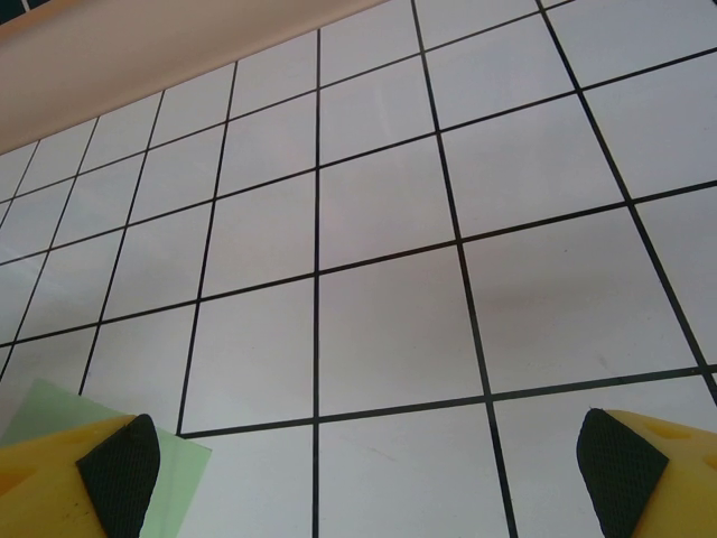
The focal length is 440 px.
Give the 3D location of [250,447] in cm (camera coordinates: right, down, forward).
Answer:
(-6.5, 10.5, 26.6)

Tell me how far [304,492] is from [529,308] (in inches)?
6.35

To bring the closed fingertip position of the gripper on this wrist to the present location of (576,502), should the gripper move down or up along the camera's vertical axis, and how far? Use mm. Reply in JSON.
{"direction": "down", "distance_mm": 69}

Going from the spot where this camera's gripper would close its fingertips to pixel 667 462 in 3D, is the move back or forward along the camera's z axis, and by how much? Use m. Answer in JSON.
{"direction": "back", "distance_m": 0.026}

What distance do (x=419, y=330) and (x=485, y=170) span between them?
0.122 m

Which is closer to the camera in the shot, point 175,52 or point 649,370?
point 649,370

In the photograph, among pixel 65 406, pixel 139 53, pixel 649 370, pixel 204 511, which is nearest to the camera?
pixel 649 370

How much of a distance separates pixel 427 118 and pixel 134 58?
387 millimetres

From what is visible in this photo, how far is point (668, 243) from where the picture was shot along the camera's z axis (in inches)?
9.34

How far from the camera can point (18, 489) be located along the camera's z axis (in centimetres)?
6.4

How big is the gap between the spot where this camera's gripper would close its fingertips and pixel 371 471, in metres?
0.160

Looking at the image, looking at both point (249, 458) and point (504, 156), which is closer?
point (249, 458)

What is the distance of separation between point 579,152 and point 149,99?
1.553 feet

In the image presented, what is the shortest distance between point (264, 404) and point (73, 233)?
30.9cm

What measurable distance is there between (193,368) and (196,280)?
0.242ft

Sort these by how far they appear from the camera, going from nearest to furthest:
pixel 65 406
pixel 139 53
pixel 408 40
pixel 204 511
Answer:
pixel 204 511 → pixel 65 406 → pixel 408 40 → pixel 139 53

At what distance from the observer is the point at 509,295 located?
0.255m

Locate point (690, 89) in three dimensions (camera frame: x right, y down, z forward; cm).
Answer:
(21.0, -11.7, 27.7)

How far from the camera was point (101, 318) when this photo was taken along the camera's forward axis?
368mm

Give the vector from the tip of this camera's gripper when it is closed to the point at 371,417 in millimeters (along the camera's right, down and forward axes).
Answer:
(5, 47, 156)

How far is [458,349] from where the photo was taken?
0.822 feet

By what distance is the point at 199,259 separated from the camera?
1.181 feet

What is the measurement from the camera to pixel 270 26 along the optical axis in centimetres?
48.7

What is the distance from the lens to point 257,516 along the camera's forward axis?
24.6cm

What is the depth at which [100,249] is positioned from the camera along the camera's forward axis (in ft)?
1.357

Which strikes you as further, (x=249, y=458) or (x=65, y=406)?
(x=65, y=406)

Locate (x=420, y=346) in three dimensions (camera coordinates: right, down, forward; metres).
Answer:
(0.037, 0.043, 0.259)
